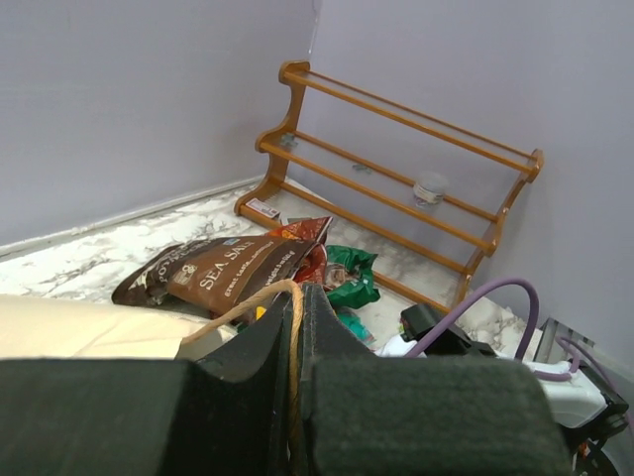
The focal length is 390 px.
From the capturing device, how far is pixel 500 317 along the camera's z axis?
0.775 m

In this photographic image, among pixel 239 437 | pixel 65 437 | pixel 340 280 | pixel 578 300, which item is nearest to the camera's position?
pixel 65 437

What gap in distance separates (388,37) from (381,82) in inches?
3.51

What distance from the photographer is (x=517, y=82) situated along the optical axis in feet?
2.279

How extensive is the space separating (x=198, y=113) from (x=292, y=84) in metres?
0.193

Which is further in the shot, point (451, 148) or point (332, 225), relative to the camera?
point (332, 225)

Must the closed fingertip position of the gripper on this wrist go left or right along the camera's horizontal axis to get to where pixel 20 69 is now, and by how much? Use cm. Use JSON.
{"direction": "left", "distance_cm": 38.8}

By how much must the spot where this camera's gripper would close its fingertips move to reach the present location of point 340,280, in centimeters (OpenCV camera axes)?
(3.8, 3.9, 46.2)

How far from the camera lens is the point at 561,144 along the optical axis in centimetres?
68.7

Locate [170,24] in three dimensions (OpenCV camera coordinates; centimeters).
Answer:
(-24.5, -35.8, 62.8)

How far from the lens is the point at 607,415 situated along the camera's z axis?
45.2cm

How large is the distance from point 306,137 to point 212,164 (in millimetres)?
217

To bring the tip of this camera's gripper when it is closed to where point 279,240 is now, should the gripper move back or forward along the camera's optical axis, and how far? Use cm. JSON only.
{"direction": "forward", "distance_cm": 43.9}

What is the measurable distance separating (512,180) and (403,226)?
25.0 centimetres

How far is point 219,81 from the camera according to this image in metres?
0.760

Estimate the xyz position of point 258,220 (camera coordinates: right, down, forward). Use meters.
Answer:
(-0.132, -0.048, 0.817)

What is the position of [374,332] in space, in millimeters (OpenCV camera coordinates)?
(91, 150, 651)

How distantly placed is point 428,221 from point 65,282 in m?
0.590

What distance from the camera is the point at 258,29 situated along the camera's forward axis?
2.521ft

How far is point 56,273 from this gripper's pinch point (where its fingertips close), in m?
0.583

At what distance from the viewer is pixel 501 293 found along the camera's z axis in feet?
2.735

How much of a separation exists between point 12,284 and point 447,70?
2.691 ft

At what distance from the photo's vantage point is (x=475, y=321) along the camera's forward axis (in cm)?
74.5

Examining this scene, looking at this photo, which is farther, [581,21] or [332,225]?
[332,225]

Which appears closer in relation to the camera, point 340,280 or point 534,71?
point 340,280

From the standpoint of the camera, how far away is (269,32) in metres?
0.795

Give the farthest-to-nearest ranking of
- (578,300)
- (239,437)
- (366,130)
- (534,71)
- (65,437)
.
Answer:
(366,130), (578,300), (534,71), (239,437), (65,437)
